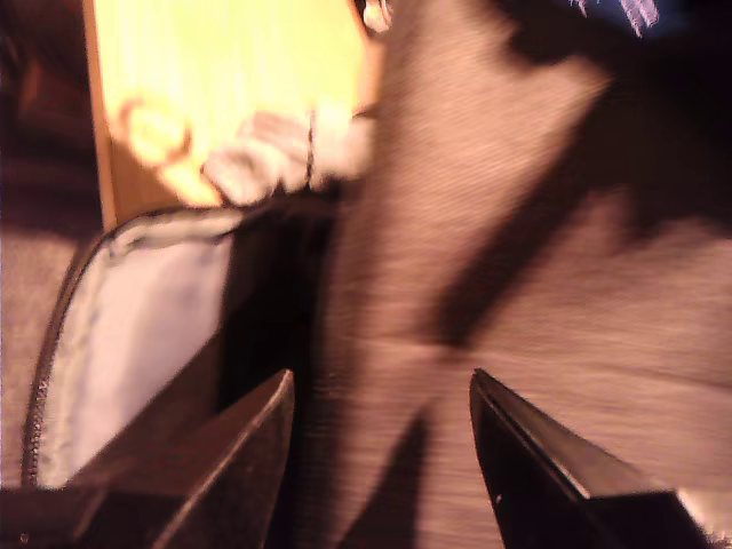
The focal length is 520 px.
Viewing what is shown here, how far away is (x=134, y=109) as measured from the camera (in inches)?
13.81

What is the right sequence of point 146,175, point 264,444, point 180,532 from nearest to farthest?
point 180,532 → point 264,444 → point 146,175

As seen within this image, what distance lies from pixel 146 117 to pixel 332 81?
0.777 ft

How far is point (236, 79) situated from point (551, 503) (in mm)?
431

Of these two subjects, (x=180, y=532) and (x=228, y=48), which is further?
(x=228, y=48)

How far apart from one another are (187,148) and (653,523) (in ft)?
1.23

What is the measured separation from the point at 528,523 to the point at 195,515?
5.9 cm

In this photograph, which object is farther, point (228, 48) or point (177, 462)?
point (228, 48)

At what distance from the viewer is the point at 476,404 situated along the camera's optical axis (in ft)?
0.40

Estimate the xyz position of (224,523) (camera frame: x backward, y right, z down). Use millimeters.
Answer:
(-88, -25, 42)

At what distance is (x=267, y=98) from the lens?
45.6cm

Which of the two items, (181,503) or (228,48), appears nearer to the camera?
(181,503)

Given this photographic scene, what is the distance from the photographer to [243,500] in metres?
0.10

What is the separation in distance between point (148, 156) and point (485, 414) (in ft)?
1.01

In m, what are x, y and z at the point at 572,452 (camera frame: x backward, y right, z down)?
(-0.090, 0.034, 0.030)

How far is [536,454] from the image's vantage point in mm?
91

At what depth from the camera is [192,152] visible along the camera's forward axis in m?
0.37

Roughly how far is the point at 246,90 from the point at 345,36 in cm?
21.4

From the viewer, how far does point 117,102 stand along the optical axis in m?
0.34

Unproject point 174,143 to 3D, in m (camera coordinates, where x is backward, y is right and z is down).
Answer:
(-0.365, -0.140, -0.094)

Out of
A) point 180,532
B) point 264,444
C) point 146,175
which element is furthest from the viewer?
point 146,175

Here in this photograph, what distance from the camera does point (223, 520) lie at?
87mm

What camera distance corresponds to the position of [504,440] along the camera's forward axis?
0.344 feet
